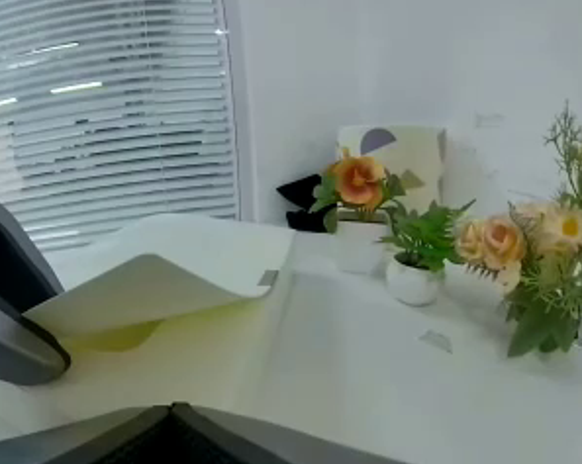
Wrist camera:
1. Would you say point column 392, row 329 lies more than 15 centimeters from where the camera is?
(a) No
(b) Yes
(b)
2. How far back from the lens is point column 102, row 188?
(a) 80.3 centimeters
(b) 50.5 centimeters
(b)
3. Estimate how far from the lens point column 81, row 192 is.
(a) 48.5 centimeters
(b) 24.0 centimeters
(a)
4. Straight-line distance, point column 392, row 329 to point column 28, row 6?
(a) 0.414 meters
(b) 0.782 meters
(b)
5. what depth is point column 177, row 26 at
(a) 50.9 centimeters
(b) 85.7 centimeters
(a)
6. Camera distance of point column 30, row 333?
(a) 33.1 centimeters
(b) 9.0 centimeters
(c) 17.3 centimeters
(b)
